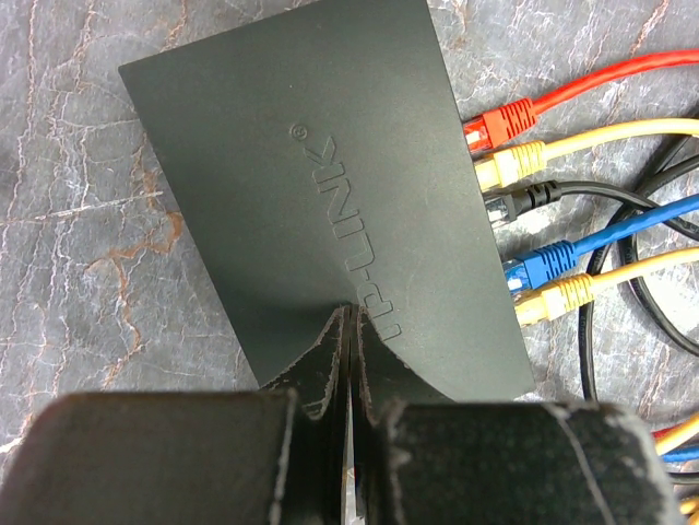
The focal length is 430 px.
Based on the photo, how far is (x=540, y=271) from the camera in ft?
0.560

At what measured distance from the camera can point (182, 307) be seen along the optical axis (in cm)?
16.8

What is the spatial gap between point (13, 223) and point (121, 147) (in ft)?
0.157

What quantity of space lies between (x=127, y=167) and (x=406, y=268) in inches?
4.29

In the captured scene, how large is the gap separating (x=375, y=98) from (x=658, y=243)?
15.2 cm

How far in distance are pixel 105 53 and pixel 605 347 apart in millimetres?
242

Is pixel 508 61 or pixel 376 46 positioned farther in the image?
pixel 508 61

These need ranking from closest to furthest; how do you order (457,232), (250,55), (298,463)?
(298,463)
(250,55)
(457,232)

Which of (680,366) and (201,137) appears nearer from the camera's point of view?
(201,137)

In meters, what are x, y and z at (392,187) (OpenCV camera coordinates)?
(0.013, -0.026, 0.147)

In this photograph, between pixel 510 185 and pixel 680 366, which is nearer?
pixel 510 185

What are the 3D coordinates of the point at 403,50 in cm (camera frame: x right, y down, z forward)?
(1.6, -7.0, 14.0)

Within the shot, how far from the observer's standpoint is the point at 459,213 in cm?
15.3

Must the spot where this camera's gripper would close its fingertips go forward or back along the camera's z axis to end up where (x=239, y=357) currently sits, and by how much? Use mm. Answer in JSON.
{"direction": "forward", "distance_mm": 26}

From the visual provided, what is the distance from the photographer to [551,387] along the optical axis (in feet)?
0.660

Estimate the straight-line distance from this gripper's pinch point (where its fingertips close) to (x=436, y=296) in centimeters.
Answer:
3.3

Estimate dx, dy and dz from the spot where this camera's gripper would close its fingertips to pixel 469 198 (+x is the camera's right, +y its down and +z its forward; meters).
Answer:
(0.042, -0.042, 0.004)

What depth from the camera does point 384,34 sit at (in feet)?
0.451

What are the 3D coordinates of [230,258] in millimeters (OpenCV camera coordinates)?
(-41, -2, 142)

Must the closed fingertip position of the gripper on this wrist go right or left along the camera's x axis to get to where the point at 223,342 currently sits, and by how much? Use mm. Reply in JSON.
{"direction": "left", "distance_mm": 52}

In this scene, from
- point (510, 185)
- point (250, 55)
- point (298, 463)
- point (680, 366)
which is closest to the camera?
point (298, 463)

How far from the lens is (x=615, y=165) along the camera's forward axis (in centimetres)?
18.6

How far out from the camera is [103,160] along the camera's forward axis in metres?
0.155

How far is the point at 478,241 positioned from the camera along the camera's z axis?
156 mm

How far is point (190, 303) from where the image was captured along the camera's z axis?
0.169 m

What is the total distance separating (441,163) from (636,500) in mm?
131

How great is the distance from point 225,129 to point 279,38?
0.033m
